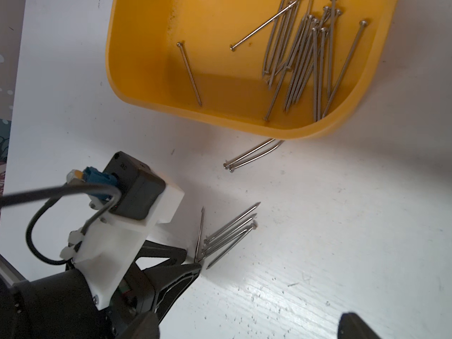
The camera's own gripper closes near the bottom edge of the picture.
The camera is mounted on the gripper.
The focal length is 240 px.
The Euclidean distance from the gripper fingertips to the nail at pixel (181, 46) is 274 millimetres.
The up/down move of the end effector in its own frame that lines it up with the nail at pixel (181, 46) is 101 millimetres up.
